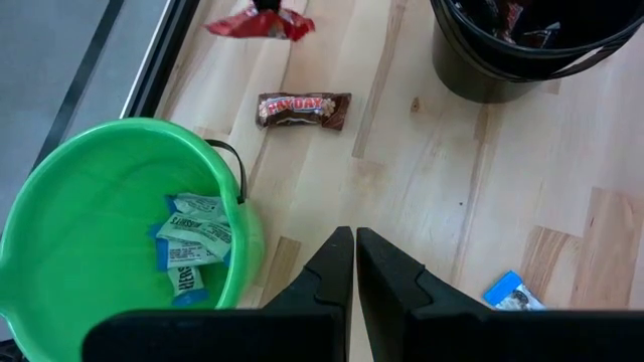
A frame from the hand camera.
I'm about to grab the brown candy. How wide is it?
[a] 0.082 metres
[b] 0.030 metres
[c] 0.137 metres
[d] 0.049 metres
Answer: [b]
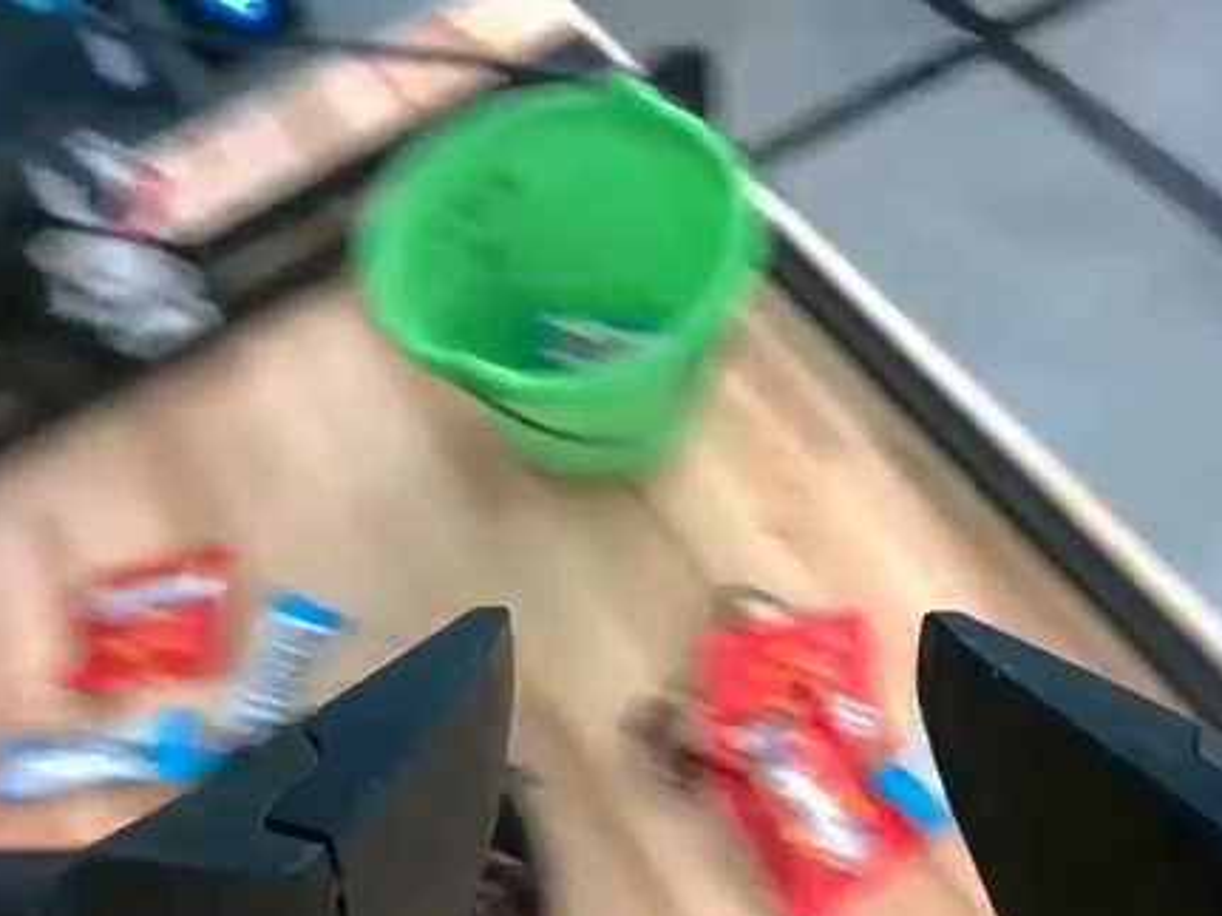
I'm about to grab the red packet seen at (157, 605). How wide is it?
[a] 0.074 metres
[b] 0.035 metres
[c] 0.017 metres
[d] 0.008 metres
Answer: [a]
